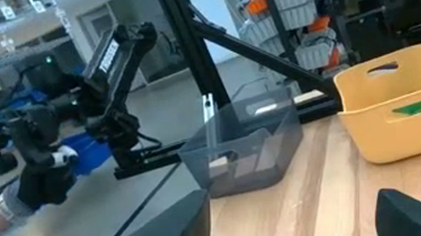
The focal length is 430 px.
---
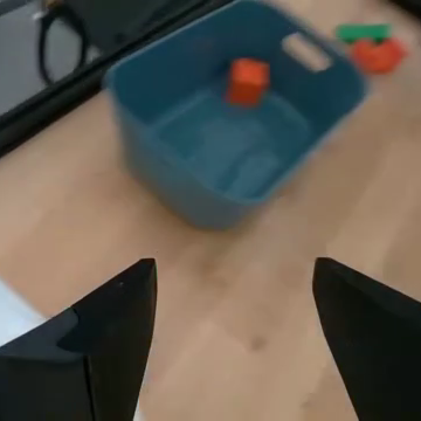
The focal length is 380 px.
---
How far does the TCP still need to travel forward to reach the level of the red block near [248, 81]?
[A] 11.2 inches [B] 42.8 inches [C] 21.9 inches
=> [A]
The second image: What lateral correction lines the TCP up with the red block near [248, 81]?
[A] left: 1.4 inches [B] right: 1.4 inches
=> [B]
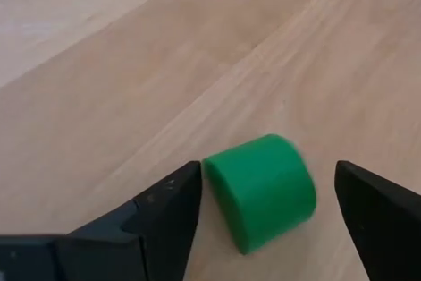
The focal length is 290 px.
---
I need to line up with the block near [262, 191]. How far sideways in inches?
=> Left: 0.1 inches
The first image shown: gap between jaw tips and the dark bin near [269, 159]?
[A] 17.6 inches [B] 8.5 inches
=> [A]
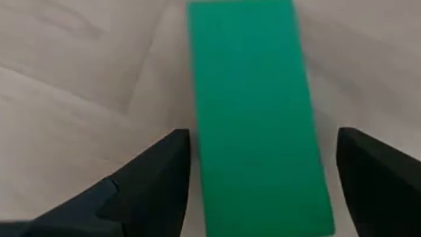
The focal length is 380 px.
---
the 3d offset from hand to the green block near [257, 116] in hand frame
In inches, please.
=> Left: 0.1 inches, up: 0.6 inches, back: 0.5 inches
